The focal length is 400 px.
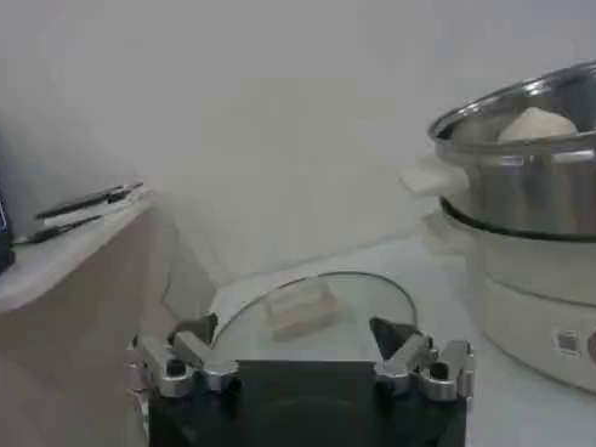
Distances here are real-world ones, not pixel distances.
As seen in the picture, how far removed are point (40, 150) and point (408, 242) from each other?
0.670 meters

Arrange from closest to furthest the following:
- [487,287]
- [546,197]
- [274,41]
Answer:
[546,197] < [487,287] < [274,41]

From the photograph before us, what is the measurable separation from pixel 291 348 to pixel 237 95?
0.403 m

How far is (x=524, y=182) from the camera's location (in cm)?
28.0

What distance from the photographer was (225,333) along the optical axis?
60.4 cm

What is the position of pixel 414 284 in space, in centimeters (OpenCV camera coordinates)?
(16.2, 8.5, 56.6)

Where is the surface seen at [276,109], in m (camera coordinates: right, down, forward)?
(-0.036, -0.186, 0.654)

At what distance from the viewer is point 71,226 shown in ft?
2.046

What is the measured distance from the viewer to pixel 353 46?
0.615m

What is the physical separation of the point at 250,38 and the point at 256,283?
41.4 centimetres

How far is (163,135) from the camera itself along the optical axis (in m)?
0.677

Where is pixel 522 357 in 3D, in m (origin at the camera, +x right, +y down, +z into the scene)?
(0.200, 0.120, 0.366)

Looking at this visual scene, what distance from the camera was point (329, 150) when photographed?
0.672 meters

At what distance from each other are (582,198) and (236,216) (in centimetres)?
54.7

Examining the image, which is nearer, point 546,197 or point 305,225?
point 546,197

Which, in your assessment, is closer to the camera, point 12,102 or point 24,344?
point 12,102

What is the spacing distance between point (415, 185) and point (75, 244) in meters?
0.443

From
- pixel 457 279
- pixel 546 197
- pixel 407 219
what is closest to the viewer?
pixel 546 197

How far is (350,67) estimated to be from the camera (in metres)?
0.626

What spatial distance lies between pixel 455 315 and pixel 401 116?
12.83 inches

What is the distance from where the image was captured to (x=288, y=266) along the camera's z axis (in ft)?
2.462

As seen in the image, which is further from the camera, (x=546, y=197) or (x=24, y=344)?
(x=24, y=344)

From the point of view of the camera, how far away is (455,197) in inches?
14.07
